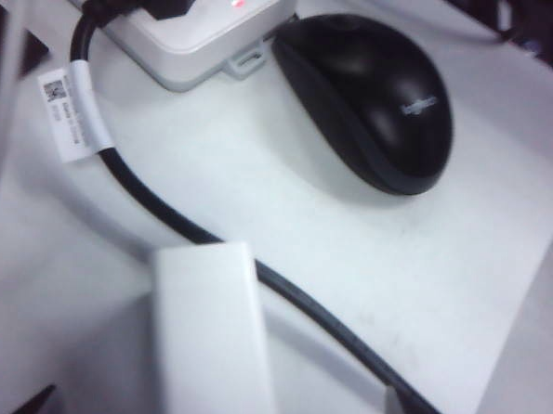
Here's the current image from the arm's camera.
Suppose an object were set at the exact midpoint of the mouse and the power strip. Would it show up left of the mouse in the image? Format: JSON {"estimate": "yes"}
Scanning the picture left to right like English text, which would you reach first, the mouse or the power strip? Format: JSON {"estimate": "the power strip"}
